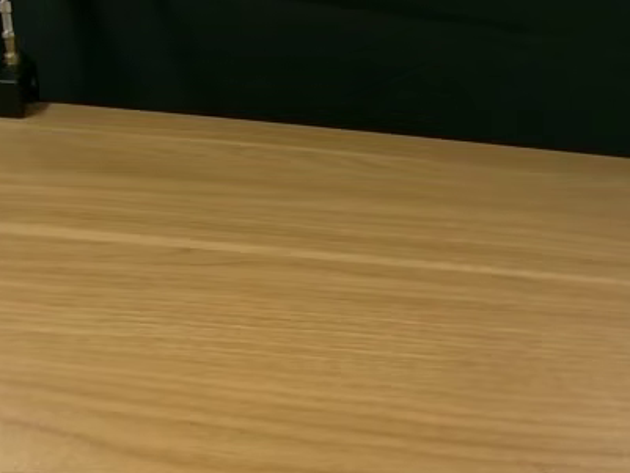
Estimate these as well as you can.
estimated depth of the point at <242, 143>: 56 cm
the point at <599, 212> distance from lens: 54 cm
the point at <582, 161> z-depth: 64 cm
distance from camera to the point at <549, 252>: 47 cm
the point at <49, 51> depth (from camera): 68 cm
